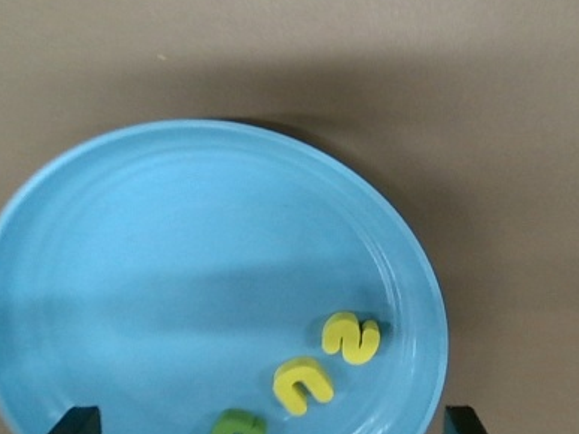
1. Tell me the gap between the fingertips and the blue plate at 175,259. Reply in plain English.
The distance from the fingertips to the blue plate is 0.105 m.
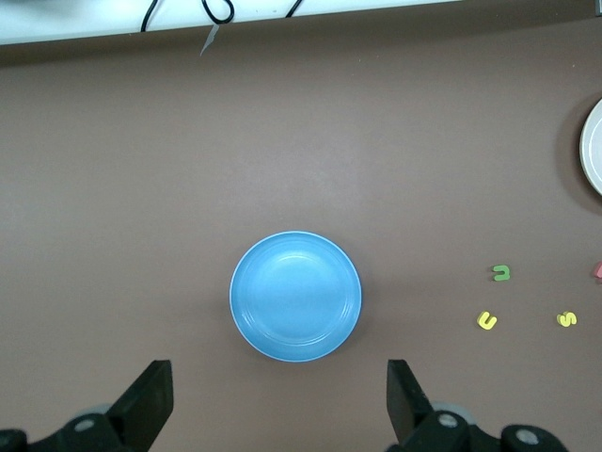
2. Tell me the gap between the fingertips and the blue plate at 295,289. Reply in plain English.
The distance from the fingertips to the blue plate is 0.402 m.
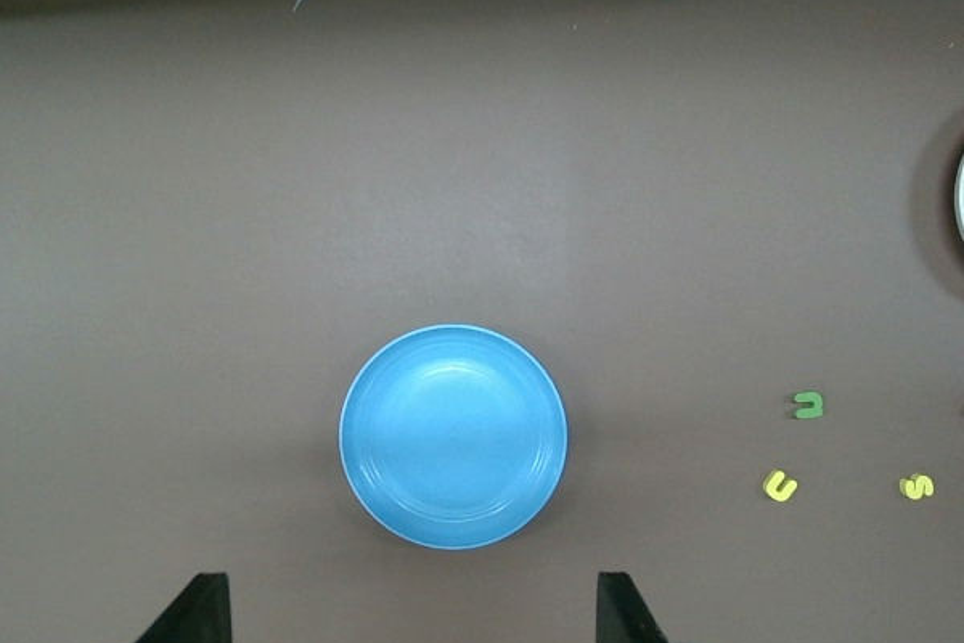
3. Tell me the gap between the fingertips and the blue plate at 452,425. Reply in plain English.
The distance from the fingertips to the blue plate at 452,425 is 0.395 m.
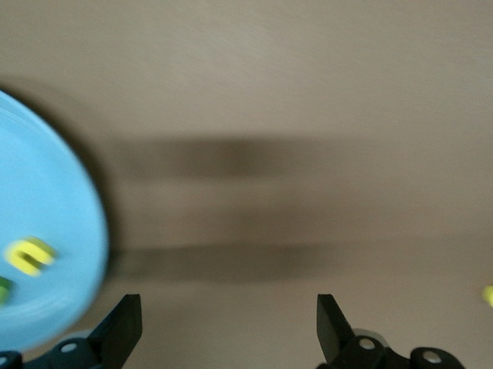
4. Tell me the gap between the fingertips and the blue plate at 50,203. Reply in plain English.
The distance from the fingertips to the blue plate is 0.144 m.
